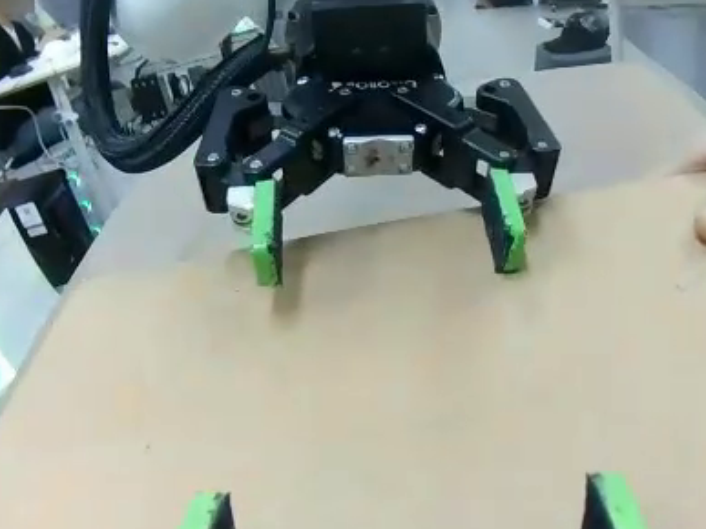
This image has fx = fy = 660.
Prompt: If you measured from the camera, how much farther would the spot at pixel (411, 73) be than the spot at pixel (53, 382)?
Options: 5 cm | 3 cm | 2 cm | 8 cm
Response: 8 cm

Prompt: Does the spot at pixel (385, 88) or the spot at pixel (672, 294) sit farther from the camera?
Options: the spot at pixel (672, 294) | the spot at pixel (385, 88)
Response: the spot at pixel (385, 88)

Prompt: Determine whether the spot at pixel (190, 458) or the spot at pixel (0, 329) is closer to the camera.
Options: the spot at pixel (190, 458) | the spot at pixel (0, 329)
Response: the spot at pixel (190, 458)

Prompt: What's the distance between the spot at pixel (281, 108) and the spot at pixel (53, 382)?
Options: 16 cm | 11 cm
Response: 16 cm

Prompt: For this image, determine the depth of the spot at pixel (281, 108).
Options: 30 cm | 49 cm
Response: 30 cm

